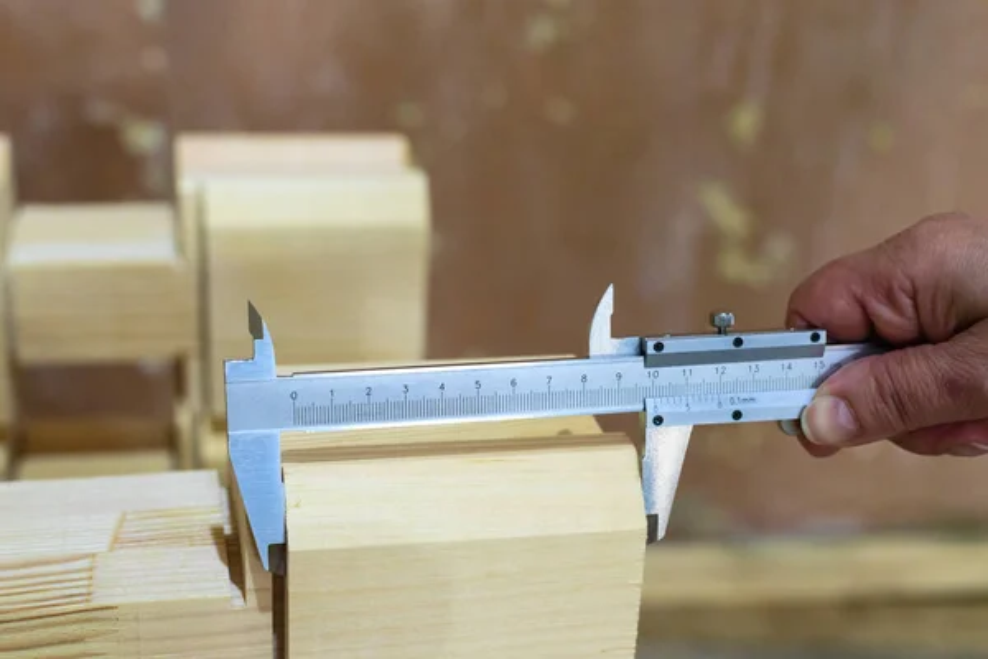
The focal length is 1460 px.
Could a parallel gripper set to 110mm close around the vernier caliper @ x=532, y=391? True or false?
true
